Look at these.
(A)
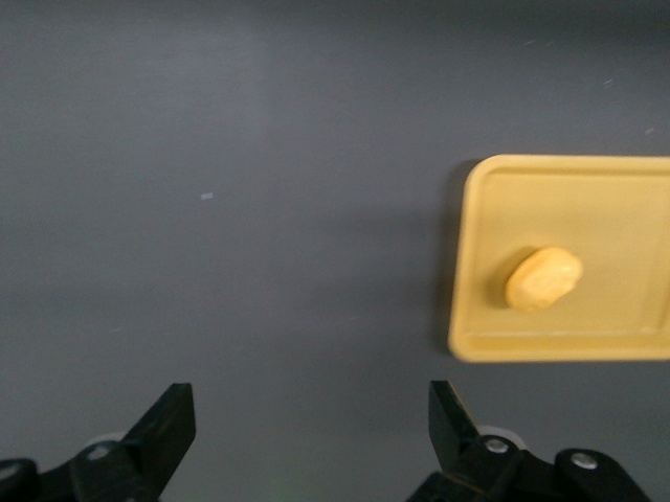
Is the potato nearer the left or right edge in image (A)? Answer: right
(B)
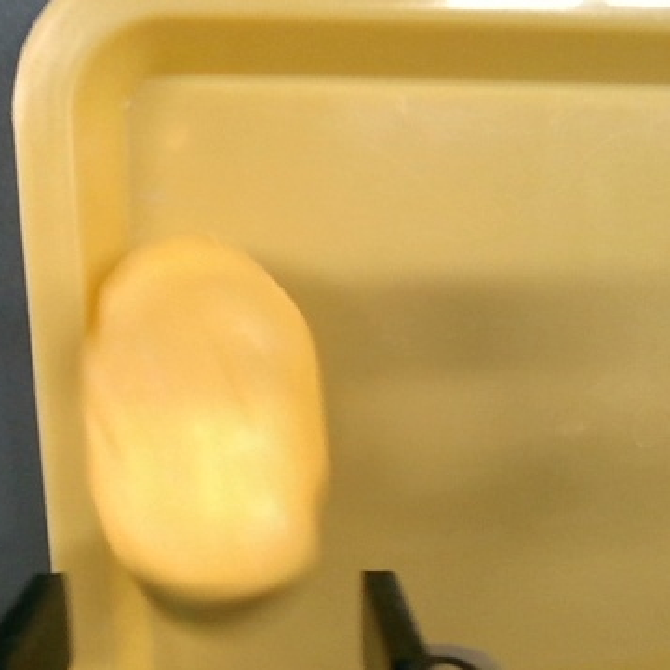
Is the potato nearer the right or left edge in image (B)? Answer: left
